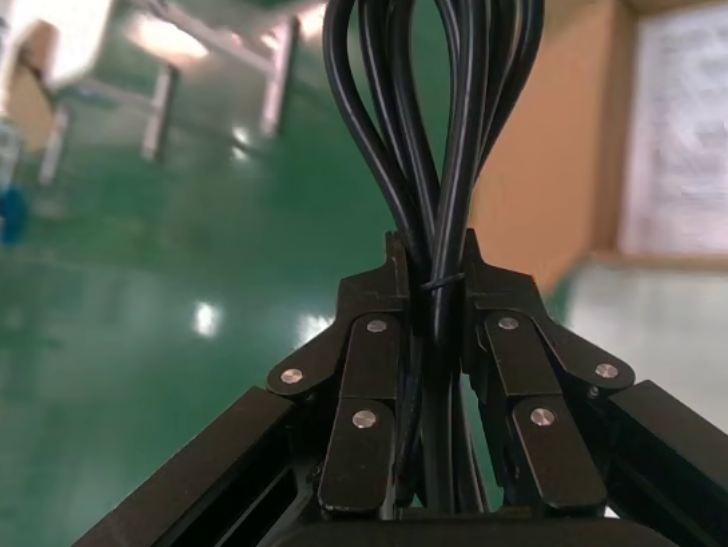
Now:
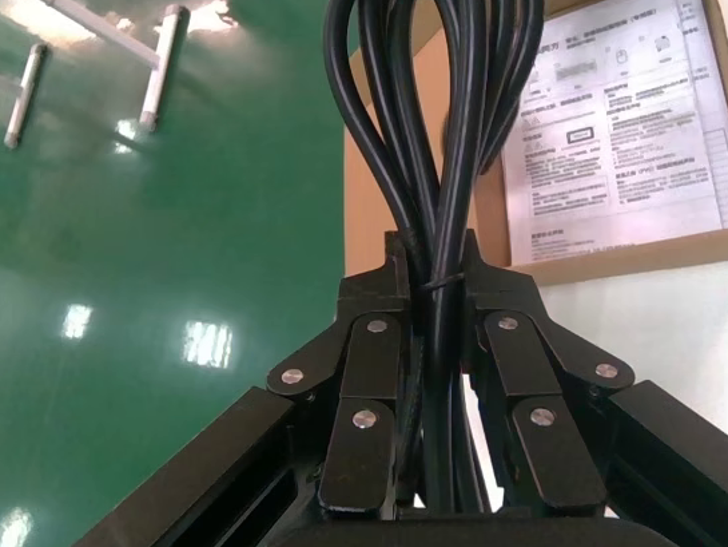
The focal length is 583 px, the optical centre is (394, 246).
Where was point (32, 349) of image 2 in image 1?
[173, 342]
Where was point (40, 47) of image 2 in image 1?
[170, 69]
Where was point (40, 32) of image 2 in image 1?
[168, 55]
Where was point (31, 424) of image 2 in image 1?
[175, 411]
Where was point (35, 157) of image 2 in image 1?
[167, 169]
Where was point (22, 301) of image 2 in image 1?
[162, 300]
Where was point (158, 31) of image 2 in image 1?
[274, 44]
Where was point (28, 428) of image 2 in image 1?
[173, 415]
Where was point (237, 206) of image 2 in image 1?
[352, 207]
